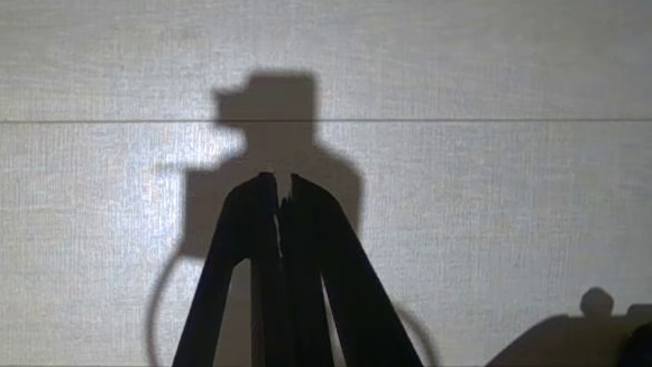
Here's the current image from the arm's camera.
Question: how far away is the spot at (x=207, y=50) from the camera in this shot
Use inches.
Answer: Approx. 22.6in

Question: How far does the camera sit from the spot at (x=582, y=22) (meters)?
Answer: Approx. 0.609m

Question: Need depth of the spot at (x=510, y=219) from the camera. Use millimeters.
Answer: Approx. 607mm

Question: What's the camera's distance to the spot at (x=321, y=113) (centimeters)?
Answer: Approx. 58.7cm

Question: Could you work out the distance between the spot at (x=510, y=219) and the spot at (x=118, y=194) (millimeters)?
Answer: Approx. 312mm

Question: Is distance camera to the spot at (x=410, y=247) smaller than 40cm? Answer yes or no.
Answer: No

